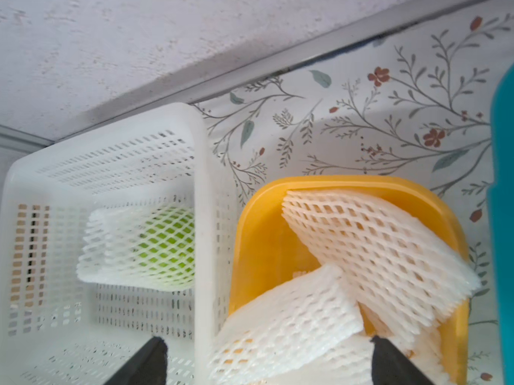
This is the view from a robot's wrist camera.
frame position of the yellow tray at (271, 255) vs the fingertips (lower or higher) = Higher.
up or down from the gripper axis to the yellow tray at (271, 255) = Down.
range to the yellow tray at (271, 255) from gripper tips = 16 centimetres.
